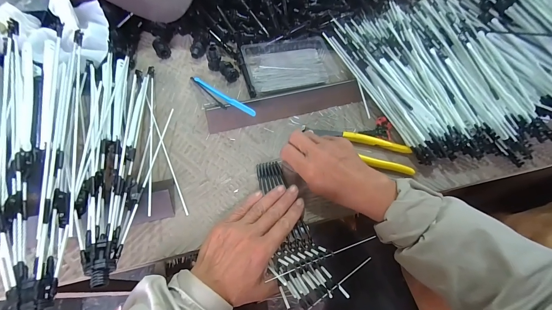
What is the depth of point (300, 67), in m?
0.421
